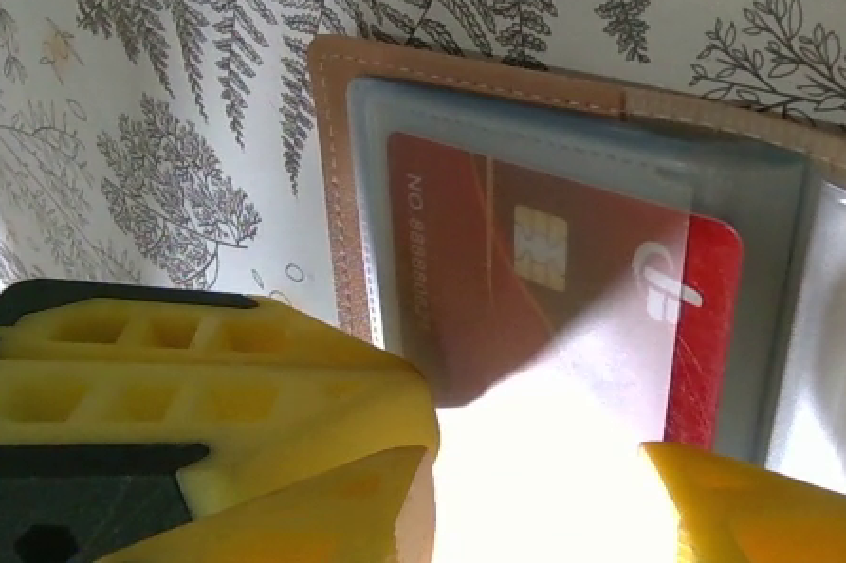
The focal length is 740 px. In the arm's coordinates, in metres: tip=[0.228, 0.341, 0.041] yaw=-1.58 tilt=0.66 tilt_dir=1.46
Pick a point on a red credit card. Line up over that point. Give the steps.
Red credit card: at (541, 266)
Spot straight below the gripper: (593, 425)
Error right in the picture ≈ -0.008 m
Error up in the picture ≈ 0.023 m
Picture right, in the arm's axes = (cos(yaw), sin(yaw)) = (cos(-1.58), sin(-1.58)) = (-0.009, -1.000)
Picture up, in the arm's axes = (-sin(yaw), cos(yaw)) = (1.000, -0.009)
Move = error right × picture right + error up × picture up = -0.008 × (-0.009, -1.000) + 0.023 × (1.000, -0.009) = (0.023, 0.008) m
Goal = tip + move = (0.228, 0.341) + (0.023, 0.008) = (0.251, 0.349) m
Distance to move = √(0.023² + 0.008²) = 0.024 m
Lined up to begin with (within 0.02 m)? 0.024 ≥ 0.02, so no
